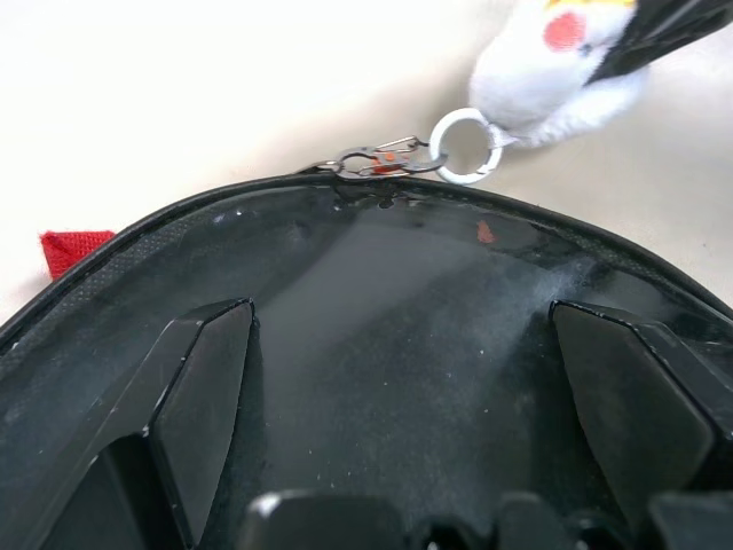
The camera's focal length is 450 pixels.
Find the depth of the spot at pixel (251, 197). roughly 11.8 cm
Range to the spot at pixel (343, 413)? roughly 9.3 cm
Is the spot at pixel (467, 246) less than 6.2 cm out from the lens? no
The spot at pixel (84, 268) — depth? roughly 10.0 cm
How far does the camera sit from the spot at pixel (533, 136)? roughly 13.1 cm
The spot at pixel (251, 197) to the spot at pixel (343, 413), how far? roughly 6.0 cm
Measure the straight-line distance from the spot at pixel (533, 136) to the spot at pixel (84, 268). roughly 12.2 cm
